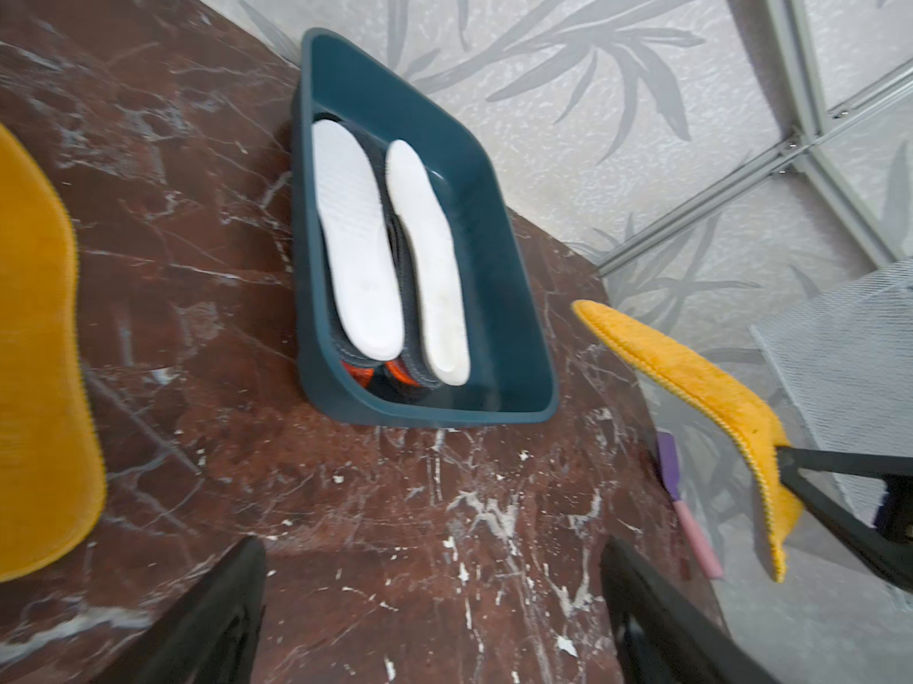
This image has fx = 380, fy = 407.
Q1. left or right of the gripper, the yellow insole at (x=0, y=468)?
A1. For alignment with the yellow insole at (x=0, y=468), the direction of travel is left.

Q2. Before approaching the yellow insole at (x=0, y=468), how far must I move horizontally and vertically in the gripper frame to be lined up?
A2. To center the yellow insole at (x=0, y=468) on the tool axis, the gripper moves 18.8 cm left and 3.3 cm down.

